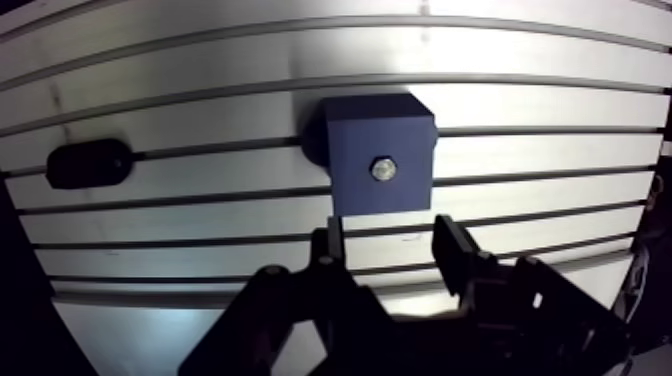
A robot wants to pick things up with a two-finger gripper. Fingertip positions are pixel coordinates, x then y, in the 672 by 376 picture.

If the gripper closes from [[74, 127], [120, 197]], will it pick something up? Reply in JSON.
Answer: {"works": false, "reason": "slips"}

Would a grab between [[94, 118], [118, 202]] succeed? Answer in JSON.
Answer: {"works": true}

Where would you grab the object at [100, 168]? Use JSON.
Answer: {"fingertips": [[89, 121], [104, 201]]}

